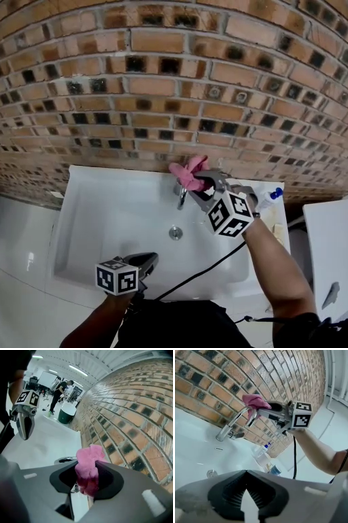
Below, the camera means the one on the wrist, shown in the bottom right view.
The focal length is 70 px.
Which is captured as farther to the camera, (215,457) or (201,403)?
(215,457)

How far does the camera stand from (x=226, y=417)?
34.6cm

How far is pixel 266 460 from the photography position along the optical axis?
52.3cm

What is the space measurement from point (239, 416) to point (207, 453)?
9.93 inches

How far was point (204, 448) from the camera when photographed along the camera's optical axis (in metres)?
0.240

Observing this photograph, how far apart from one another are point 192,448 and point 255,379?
474 mm

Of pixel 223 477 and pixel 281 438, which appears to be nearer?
pixel 223 477

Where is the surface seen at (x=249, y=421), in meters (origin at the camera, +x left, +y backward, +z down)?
(0.040, -0.217, -0.050)

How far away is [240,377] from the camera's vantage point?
0.819 feet

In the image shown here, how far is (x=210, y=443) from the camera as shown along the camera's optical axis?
0.910 feet

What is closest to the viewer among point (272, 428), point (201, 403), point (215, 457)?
point (201, 403)

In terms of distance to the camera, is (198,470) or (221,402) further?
(221,402)

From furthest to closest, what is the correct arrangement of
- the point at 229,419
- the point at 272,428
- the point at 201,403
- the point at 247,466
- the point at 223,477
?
the point at 272,428
the point at 247,466
the point at 229,419
the point at 201,403
the point at 223,477

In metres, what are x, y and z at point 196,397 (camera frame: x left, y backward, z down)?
(0.280, -0.182, -0.184)

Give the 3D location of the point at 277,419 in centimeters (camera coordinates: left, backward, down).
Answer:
(-5.9, -24.5, -6.0)

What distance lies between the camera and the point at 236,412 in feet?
1.189

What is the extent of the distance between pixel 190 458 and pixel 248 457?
1.285 feet

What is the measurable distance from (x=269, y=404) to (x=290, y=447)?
1304 millimetres

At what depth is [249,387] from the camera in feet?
1.012

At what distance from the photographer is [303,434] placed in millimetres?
270

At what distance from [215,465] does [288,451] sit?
138.2 centimetres

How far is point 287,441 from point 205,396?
4.090ft

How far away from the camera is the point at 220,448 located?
12.70 inches
